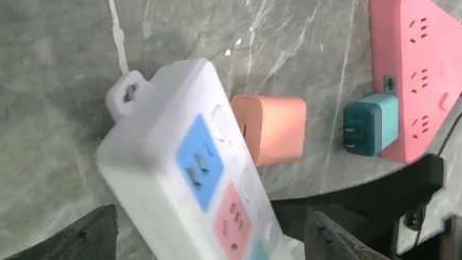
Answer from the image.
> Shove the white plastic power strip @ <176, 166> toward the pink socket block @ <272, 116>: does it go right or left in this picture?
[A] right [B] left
A
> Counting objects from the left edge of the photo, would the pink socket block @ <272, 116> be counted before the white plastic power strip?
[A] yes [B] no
B
